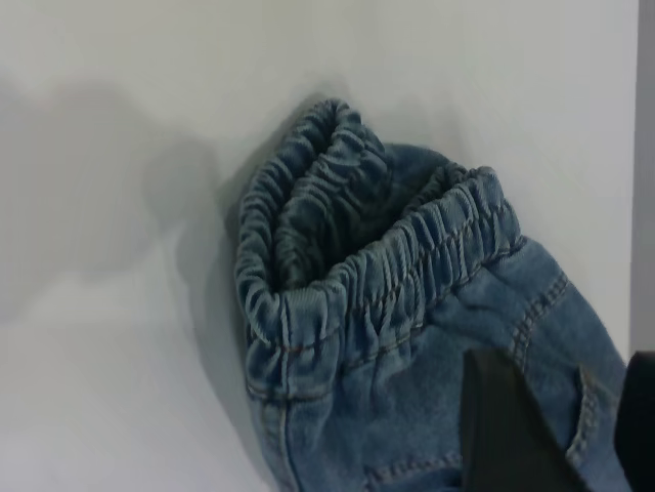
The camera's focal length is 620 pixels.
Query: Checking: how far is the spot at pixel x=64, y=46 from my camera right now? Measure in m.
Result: Roughly 0.179 m from the viewpoint.
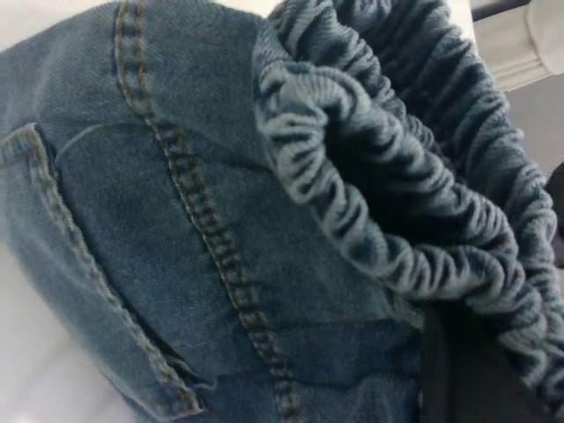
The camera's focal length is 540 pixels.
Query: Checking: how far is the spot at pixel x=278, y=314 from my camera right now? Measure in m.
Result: Roughly 0.146 m from the viewpoint.
